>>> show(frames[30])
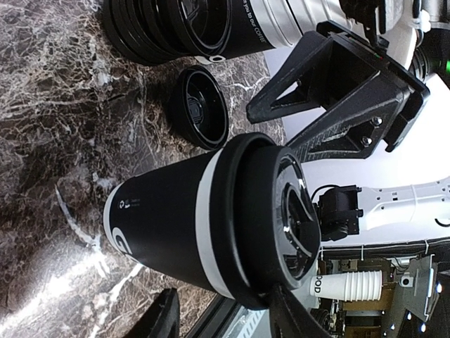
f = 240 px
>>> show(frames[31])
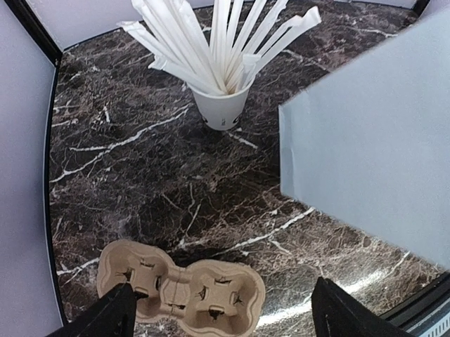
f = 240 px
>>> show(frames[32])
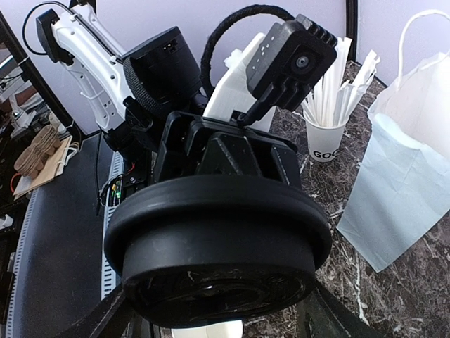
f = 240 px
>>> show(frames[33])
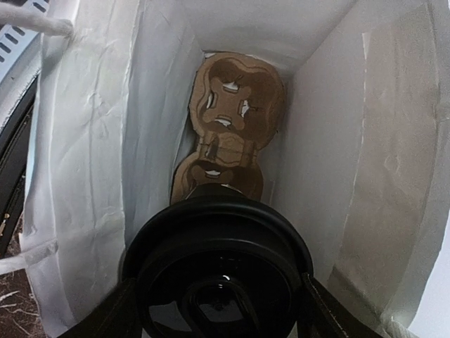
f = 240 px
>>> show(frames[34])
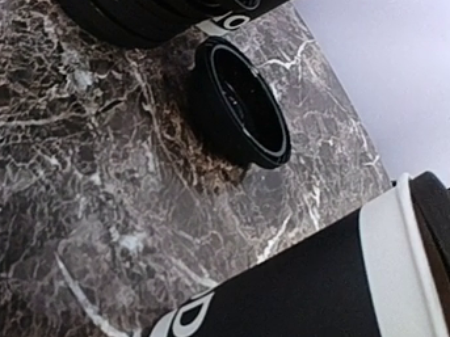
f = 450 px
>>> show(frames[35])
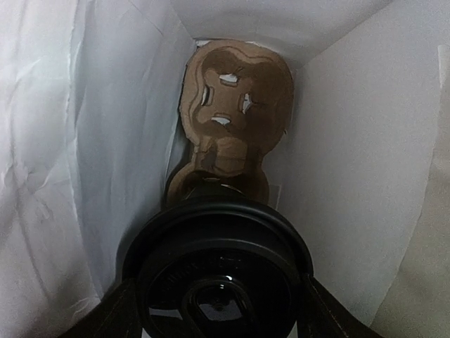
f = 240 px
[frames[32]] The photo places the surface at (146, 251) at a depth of six centimetres.
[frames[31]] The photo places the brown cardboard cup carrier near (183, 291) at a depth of twenty-seven centimetres.
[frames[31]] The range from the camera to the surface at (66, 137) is thirty-nine centimetres.
